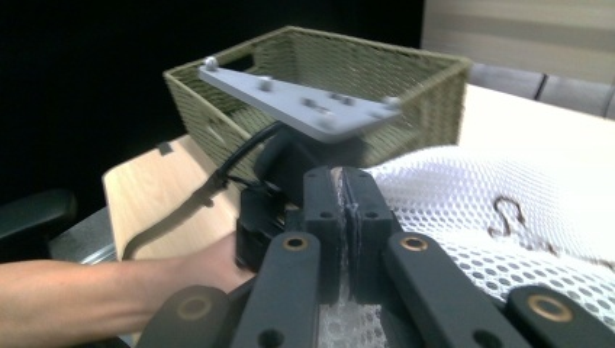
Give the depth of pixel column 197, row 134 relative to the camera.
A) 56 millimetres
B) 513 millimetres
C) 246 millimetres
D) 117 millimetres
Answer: B) 513 millimetres
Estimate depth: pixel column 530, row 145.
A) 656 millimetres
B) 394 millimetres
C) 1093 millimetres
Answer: B) 394 millimetres
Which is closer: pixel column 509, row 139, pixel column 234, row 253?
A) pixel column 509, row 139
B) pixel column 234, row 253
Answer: B) pixel column 234, row 253
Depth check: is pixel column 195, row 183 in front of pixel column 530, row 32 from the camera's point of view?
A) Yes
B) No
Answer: A) Yes
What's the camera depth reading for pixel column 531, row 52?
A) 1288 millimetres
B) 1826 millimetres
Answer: A) 1288 millimetres
